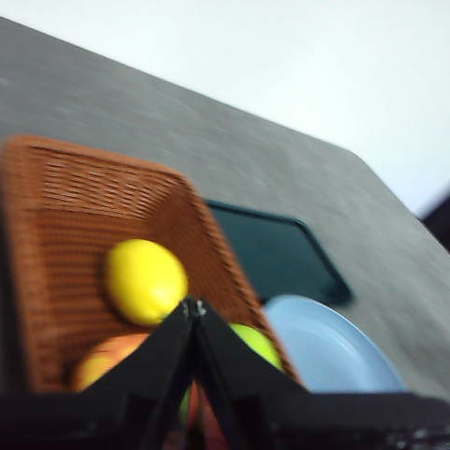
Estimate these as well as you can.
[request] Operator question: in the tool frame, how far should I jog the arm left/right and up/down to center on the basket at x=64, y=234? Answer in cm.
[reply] 11.4 cm to the left; 6.8 cm down
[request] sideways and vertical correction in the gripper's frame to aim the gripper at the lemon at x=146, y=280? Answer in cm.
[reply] 3.5 cm to the left; 7.9 cm down
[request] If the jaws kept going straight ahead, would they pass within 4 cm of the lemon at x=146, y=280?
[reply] nope
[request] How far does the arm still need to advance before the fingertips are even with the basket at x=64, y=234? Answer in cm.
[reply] about 23.4 cm
